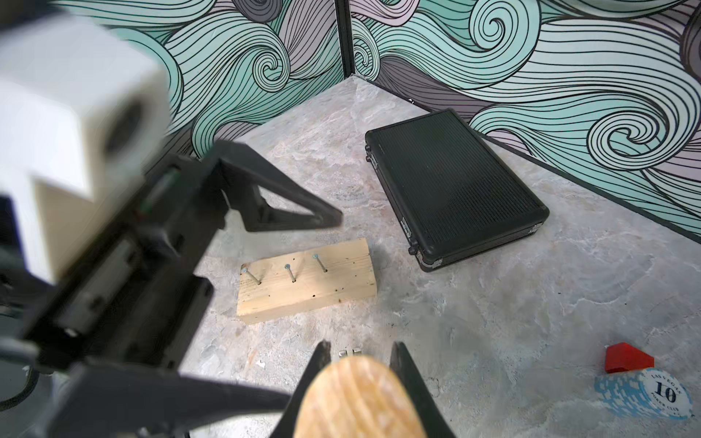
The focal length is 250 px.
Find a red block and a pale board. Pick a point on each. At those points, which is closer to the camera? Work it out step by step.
Red block: at (626, 358), depth ≈ 29.8 cm
Pale board: at (276, 298), depth ≈ 35.6 cm
Comparison: 29.8 < 35.6
Closer: red block
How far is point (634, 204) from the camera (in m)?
0.473
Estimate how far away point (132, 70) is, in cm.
6.4
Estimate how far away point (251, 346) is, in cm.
35.8
